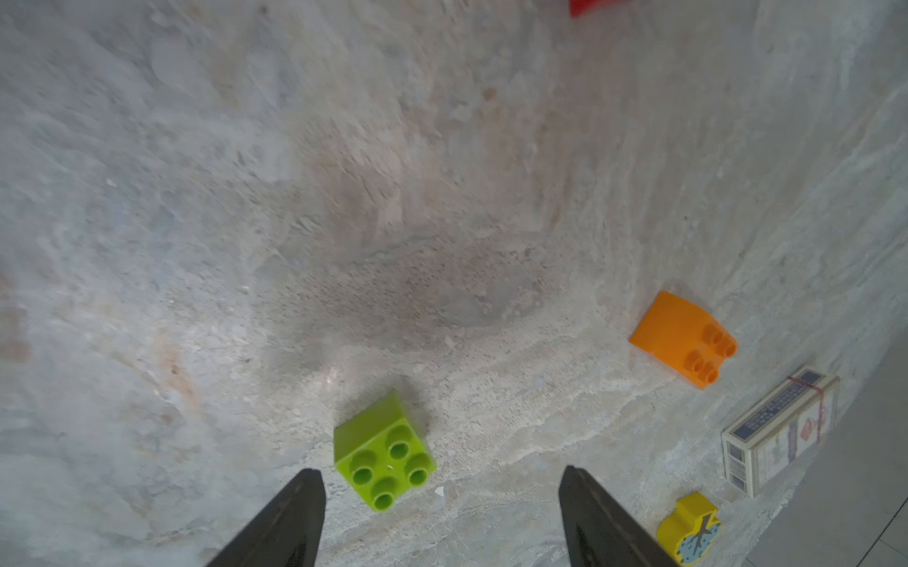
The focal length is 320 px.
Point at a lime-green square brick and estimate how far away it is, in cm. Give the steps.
Pixel: (383, 457)
Opposite edges: (356, 415), (406, 490)
Size in the image = sqrt((406 - 356)^2 + (490 - 415)^2) = 90 px
Real size: about 3.7 cm
Distance from the camera = focal length * real size / size in the image = 320 * 3.7 / 90 = 13.2 cm
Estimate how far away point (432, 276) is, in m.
0.132
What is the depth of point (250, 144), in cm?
10.0
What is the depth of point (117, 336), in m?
0.105
